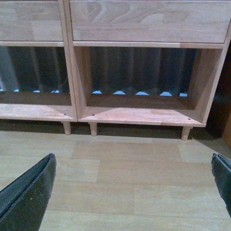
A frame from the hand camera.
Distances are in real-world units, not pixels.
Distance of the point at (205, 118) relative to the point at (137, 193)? ~47.9 cm.
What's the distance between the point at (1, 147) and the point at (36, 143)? ~16.0 cm.
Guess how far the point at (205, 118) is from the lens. ~88.8 cm.
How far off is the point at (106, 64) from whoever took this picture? ~104.5 cm.
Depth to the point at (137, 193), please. ~68.7 cm.
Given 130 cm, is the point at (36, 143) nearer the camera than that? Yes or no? Yes.
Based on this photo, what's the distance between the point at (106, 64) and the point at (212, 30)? ~54.4 cm.
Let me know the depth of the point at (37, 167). ~8.5 cm.
